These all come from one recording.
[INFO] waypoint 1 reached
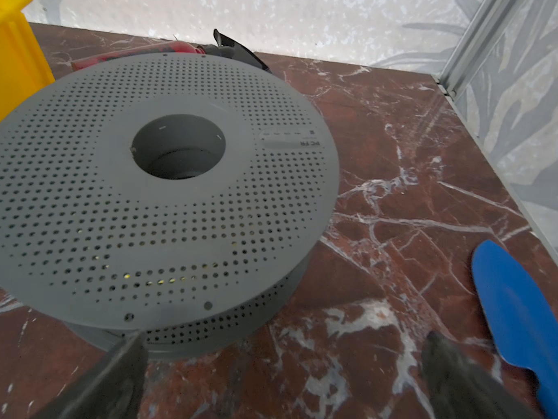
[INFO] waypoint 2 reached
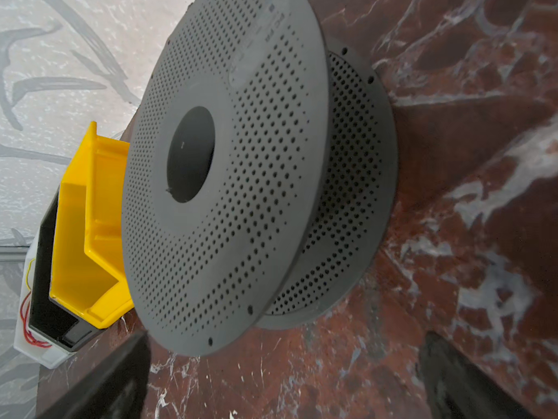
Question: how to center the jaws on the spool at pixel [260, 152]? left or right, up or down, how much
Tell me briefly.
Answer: It needs 0.8 centimeters left and 4.5 centimeters up.

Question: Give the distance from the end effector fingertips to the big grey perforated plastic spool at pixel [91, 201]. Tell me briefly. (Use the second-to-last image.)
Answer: 11.5 centimeters in a straight line.

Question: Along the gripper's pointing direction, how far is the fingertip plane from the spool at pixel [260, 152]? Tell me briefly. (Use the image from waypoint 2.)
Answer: The spool at pixel [260, 152] is 5.3 centimeters ahead.

